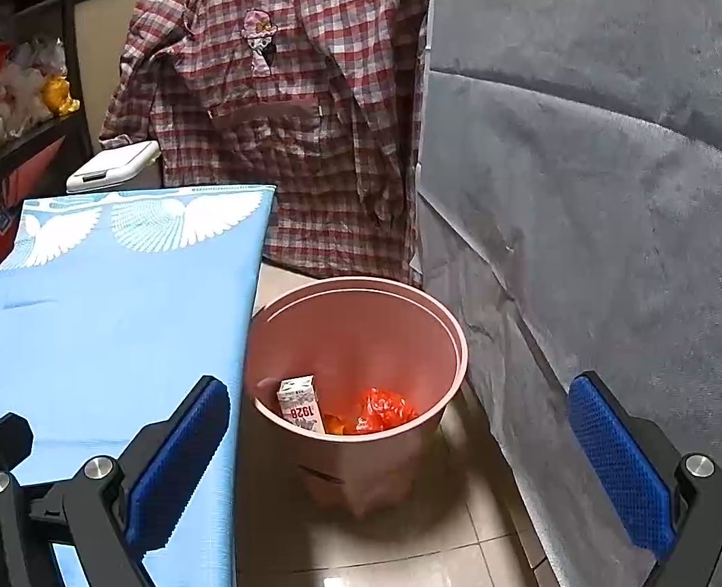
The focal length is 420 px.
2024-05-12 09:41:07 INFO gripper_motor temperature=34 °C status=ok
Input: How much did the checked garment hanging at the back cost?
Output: Can't tell from the photo.
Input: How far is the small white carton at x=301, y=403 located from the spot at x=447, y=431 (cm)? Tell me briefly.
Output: Approximately 27.9 centimeters.
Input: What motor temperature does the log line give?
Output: The log line gives a motor temperature of 34 °C.
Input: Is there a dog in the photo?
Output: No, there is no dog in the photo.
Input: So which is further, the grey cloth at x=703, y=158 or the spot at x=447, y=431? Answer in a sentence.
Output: It's the spot at x=447, y=431.
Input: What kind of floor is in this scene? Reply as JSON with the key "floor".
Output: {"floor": "tiled"}
